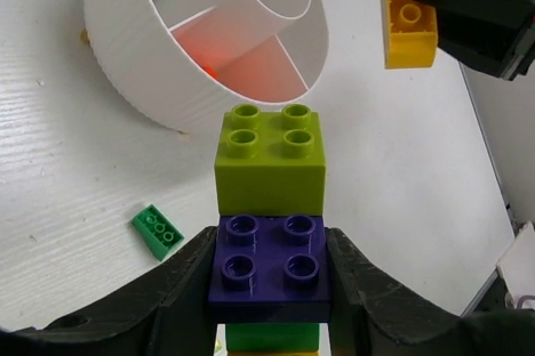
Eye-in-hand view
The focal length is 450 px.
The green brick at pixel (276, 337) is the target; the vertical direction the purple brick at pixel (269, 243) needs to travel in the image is down.
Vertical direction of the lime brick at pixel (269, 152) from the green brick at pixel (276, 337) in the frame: up
